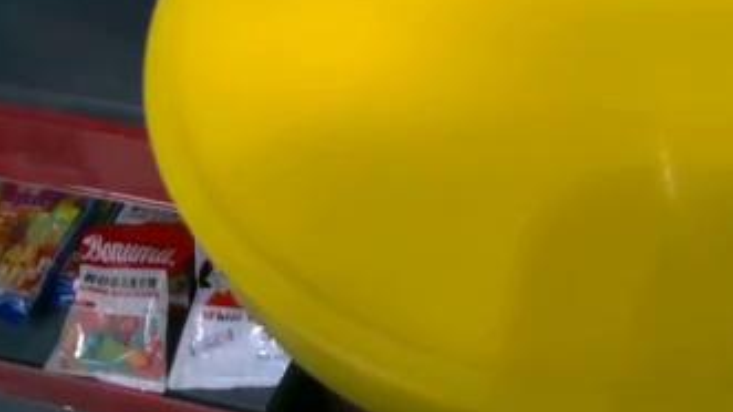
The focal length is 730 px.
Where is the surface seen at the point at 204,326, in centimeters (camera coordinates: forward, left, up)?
(73.3, 15.3, -11.9)

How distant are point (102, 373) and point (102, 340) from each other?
0.032 meters

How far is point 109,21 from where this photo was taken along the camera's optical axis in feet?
1.343

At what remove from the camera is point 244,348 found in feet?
2.354

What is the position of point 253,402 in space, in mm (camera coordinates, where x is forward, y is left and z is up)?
(710, 105, -189)

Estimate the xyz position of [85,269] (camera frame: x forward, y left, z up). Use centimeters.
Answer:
(78.2, 27.8, -6.6)

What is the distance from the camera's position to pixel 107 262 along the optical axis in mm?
778

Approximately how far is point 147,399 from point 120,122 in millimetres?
448

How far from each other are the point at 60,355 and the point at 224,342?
0.169 m

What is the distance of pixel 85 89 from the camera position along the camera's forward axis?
1.238 ft

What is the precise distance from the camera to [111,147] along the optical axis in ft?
1.183

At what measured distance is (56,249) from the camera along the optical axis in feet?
2.676

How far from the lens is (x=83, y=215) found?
2.743 ft

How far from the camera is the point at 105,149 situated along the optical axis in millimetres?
362

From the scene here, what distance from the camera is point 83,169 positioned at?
372 mm
